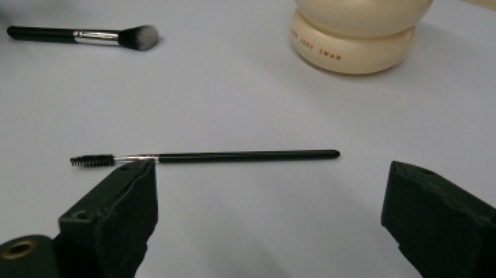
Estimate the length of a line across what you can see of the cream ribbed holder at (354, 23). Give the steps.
Actual size: about 9.1 cm
Edges: (292, 32), (413, 32)
Size in pixels = 413 - 292 = 121 px
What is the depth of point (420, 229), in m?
0.081
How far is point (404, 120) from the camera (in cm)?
20.6
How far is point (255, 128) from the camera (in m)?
0.207
